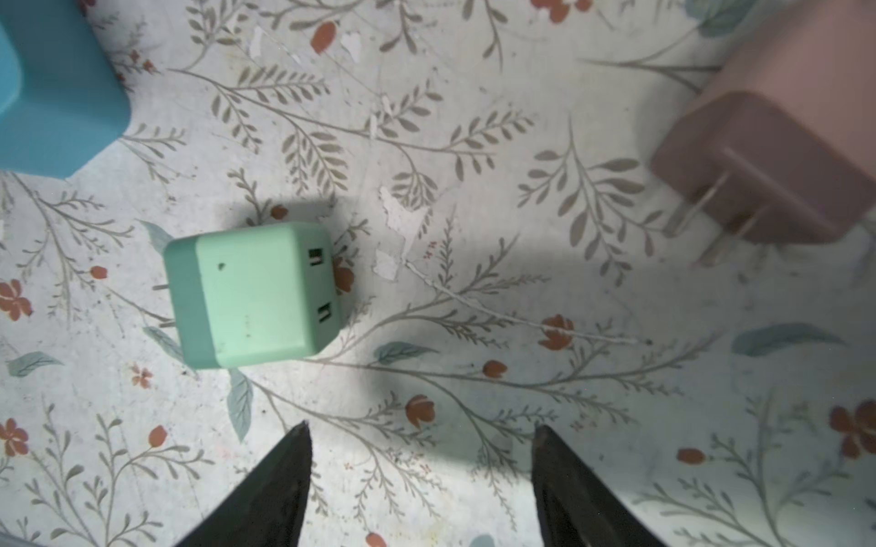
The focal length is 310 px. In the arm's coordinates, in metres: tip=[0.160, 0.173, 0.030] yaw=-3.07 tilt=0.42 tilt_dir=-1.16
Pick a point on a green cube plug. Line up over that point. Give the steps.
Green cube plug: at (251, 280)
Where the gripper would land: (427, 403)
Gap right in the picture ≈ -0.050 m
Gap up in the picture ≈ 0.047 m
Picture right, in the arm's axes = (cos(yaw), sin(yaw)) = (cos(-3.07), sin(-3.07)) = (-0.997, -0.072)
Picture up, in the arm's axes = (-sin(yaw), cos(yaw)) = (0.072, -0.997)
Move = gap right · picture right + gap up · picture up = -0.050 · (-0.997, -0.072) + 0.047 · (0.072, -0.997) = (0.053, -0.043) m
Target = tip + move = (0.160, 0.173) + (0.053, -0.043) = (0.213, 0.130) m
Distance to move = √(0.053² + (-0.043)²) = 0.068 m
Already lined up (within 0.02 m)? 0.068 ≥ 0.02, so no
